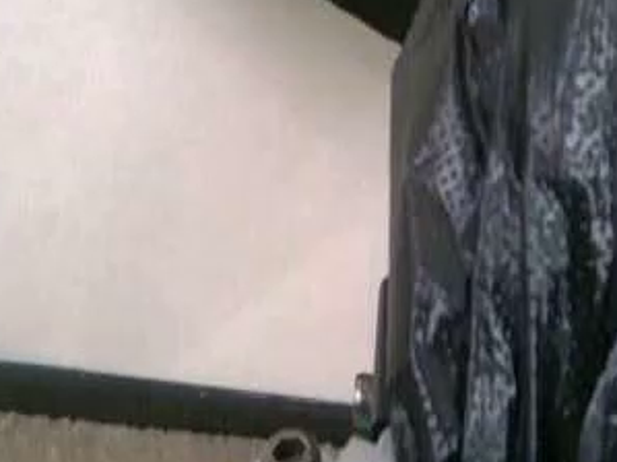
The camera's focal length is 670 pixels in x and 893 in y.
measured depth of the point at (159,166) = 48.0 centimeters
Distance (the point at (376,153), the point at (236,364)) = 22.6 centimeters
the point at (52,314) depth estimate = 55.7 centimeters
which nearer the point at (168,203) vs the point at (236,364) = The point at (168,203)
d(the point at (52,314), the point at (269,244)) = 17.4 centimeters
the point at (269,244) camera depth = 54.1 centimeters
